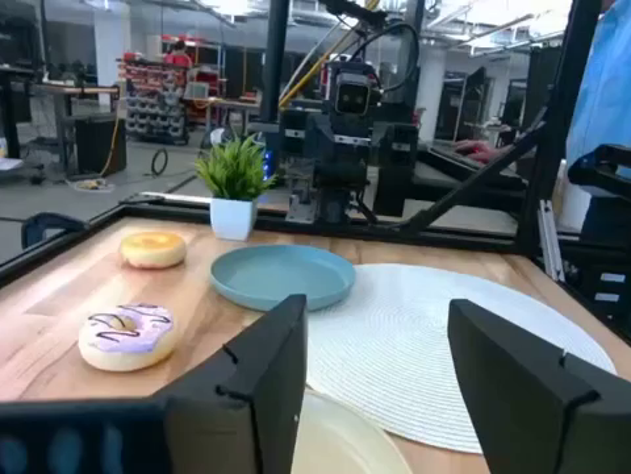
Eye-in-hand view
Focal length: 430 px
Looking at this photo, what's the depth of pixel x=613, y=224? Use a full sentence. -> The range from the camera to pixel x=613, y=224 is 0.750 metres.
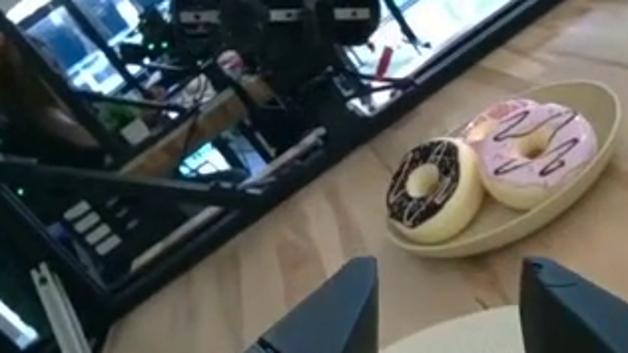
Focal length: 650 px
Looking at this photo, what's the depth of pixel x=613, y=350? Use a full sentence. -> The range from the camera to pixel x=613, y=350 is 0.069 metres.
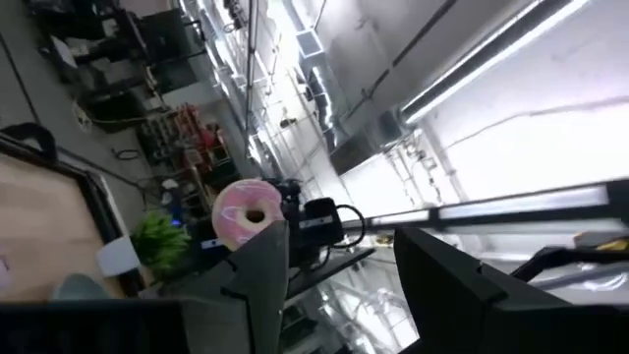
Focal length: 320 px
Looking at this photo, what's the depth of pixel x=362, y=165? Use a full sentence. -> The range from the camera to pixel x=362, y=165 is 3.435 metres.
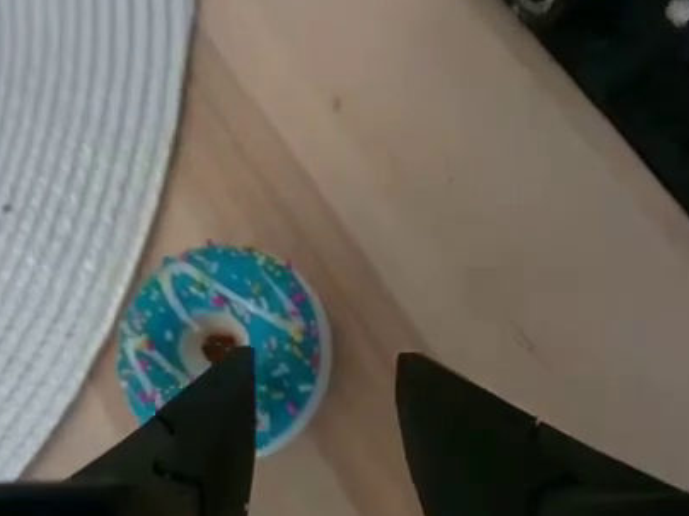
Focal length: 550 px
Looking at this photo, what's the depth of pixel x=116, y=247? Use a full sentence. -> The range from the camera to pixel x=116, y=247 is 0.140 metres.
